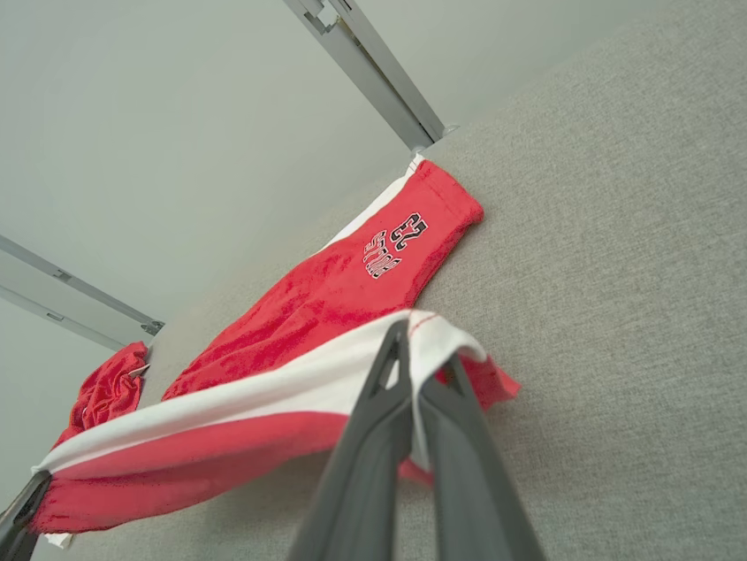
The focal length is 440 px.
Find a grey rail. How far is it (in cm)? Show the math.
Pixel: (366, 59)
Edges: (341, 69), (381, 36)
Apparent span = sqrt((381 - 341)^2 + (69 - 36)^2) = 52 px
Real span ≈ 7.9 cm
Depth = focal length * real span / apparent span = 440 * 7.9 / 52 = 66.8 cm
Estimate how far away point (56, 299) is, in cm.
114.7
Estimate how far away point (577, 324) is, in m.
0.22
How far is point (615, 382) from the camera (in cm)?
19.8
